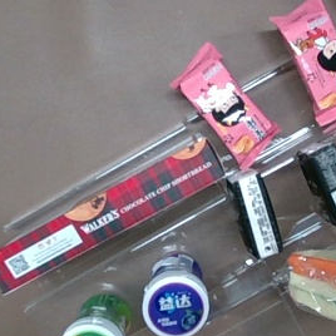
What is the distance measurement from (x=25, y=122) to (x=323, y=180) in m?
0.333

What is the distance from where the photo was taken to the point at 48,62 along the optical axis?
1.808 feet

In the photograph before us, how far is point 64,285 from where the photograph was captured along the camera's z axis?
0.561 meters

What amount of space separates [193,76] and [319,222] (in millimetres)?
223

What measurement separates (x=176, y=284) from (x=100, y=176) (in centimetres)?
20.3

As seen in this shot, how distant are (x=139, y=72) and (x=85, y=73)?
0.060m

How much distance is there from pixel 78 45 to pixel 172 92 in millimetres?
115

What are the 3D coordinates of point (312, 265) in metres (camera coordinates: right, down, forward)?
(0.118, 0.079, 0.382)

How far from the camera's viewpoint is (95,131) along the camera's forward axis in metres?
0.554

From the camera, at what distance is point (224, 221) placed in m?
0.541

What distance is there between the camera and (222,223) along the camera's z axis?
1.778 feet

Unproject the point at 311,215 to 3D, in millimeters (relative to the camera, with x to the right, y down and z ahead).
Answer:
(165, 54, 545)

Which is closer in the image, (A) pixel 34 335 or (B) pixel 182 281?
(B) pixel 182 281

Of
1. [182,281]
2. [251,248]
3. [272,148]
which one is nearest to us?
[182,281]

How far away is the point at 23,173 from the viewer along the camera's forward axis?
0.560 meters

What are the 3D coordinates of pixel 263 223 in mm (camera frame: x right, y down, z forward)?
(83, 48, 409)

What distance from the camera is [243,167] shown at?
1.625 ft

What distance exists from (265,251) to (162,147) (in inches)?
7.36

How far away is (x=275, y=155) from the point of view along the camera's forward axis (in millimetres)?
541

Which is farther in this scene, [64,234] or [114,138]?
[114,138]

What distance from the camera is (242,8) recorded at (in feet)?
1.769

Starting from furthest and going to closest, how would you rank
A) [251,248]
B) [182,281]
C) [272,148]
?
[272,148], [251,248], [182,281]
